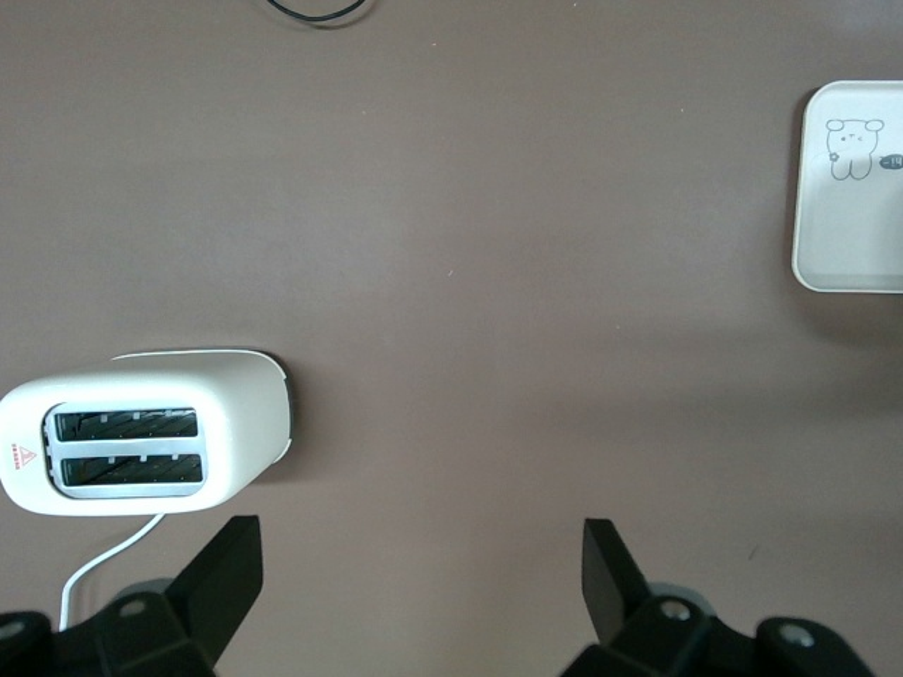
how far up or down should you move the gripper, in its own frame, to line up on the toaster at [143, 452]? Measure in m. down 0.066 meters
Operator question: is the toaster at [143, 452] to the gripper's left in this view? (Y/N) Y
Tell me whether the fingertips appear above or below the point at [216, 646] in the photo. above
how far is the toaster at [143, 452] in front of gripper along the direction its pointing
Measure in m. 0.332 meters
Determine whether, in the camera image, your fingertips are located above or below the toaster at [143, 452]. below
